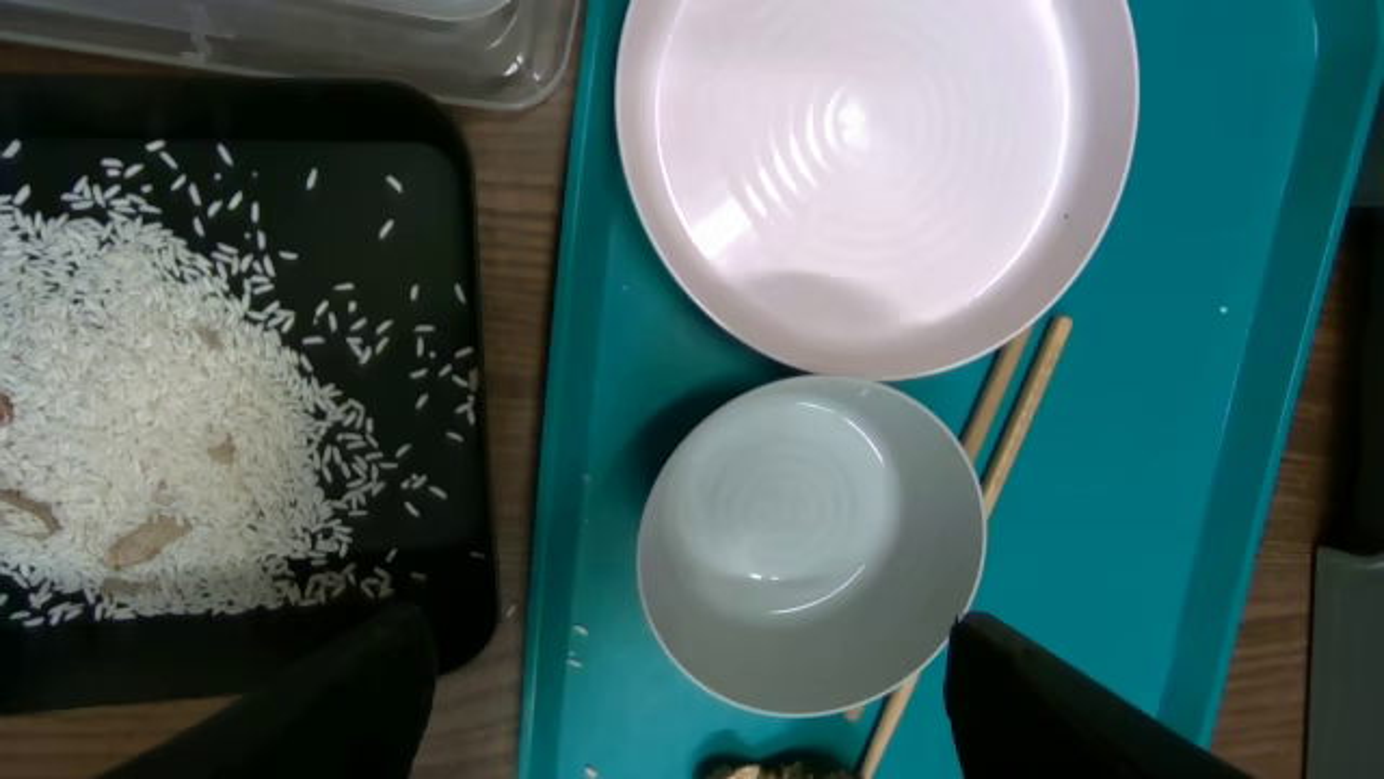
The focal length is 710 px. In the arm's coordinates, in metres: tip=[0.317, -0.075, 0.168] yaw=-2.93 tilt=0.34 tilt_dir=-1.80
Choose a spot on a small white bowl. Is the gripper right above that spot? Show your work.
Small white bowl: at (814, 529)
Spot straight below the gripper: (623, 414)
Offset right in the picture ≈ 0.075 m
Offset up in the picture ≈ -0.047 m
Picture right, in the arm's axes = (cos(yaw), sin(yaw)) = (cos(-2.93), sin(-2.93)) = (-0.978, -0.210)
Picture up, in the arm's axes = (-sin(yaw), cos(yaw)) = (0.210, -0.978)
Move = offset right × picture right + offset up × picture up = 0.075 × (-0.978, -0.210) + (-0.047) × (0.210, -0.978) = (-0.083, 0.030) m
Target = tip + move = (0.317, -0.075) + (-0.083, 0.030) = (0.234, -0.045) m
Distance to move = √((-0.083)² + 0.030²) = 0.088 m
Lined up (within 0.02 m)? 0.088 ≥ 0.02, so no
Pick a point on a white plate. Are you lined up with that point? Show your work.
White plate: at (876, 143)
Spot straight below the gripper: (623, 414)
Offset right in the picture ≈ 0.093 m
Offset up in the picture ≈ 0.100 m
Picture right, in the arm's axes = (cos(yaw), sin(yaw)) = (cos(-2.93), sin(-2.93)) = (-0.978, -0.210)
Picture up, in the arm's axes = (-sin(yaw), cos(yaw)) = (0.210, -0.978)
Move = offset right × picture right + offset up × picture up = 0.093 × (-0.978, -0.210) + 0.100 × (0.210, -0.978) = (-0.070, -0.117) m
Target = tip + move = (0.317, -0.075) + (-0.070, -0.117) = (0.247, -0.192) m
Distance to move = √((-0.070)² + (-0.117)²) = 0.136 m
Lined up (within 0.02 m)? 0.136 ≥ 0.02, so no
